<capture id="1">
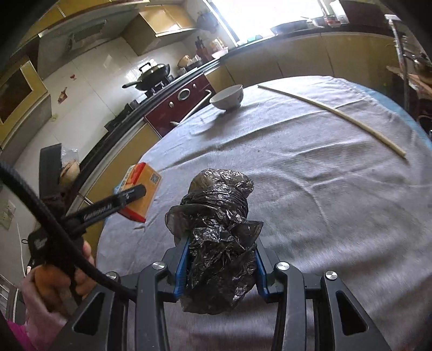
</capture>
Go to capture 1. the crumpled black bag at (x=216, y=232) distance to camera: 10 centimetres
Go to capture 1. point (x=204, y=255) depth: 9 centimetres
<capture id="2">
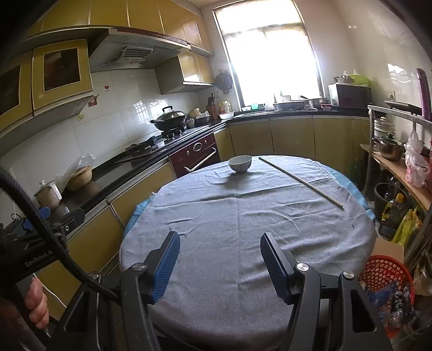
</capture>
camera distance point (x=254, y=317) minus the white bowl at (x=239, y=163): -56 centimetres
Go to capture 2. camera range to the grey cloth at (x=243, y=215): 49 centimetres
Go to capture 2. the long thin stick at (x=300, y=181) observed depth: 58 centimetres
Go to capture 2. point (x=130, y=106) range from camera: 115 centimetres
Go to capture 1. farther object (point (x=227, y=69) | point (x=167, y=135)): point (x=227, y=69)
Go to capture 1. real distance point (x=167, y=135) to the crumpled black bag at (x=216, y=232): 65 centimetres
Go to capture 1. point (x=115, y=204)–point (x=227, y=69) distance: 145 centimetres
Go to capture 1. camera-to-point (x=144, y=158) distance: 60 centimetres
